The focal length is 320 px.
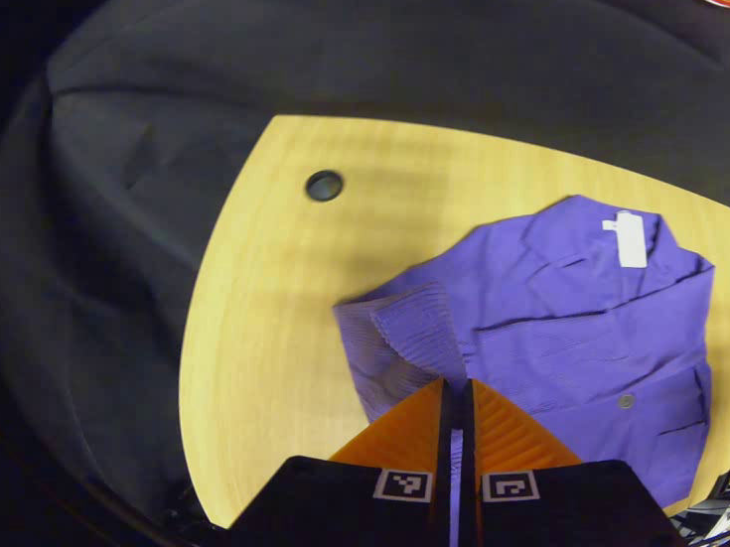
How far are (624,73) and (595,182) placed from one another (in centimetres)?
24.4

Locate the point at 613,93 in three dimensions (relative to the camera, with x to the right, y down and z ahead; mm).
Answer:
(257, -234, 216)

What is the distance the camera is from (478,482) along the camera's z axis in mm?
62

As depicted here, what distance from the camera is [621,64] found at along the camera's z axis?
16.8 centimetres

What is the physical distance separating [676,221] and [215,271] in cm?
74.7

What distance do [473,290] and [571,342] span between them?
146mm

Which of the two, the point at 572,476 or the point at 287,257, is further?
the point at 287,257

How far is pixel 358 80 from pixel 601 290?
0.444 meters

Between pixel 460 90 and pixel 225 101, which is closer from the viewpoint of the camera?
pixel 460 90

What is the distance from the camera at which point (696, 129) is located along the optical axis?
19.2 cm

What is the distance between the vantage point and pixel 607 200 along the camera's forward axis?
0.374 metres

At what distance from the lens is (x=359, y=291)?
1.230 ft

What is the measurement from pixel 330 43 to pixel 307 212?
24.5 centimetres

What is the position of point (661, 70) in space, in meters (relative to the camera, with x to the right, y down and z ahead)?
(0.273, -0.238, 0.143)

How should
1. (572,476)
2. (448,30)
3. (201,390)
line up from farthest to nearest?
(201,390) > (448,30) > (572,476)

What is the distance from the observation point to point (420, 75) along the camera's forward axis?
297mm

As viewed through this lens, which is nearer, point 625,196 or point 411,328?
point 411,328

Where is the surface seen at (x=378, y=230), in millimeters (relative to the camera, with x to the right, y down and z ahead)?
(16, -61, 397)

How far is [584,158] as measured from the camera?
0.395 m

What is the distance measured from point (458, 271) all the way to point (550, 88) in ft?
0.904

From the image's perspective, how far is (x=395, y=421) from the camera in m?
0.104

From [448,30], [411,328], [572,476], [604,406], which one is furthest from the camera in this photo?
[604,406]

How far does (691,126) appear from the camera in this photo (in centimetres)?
19.3
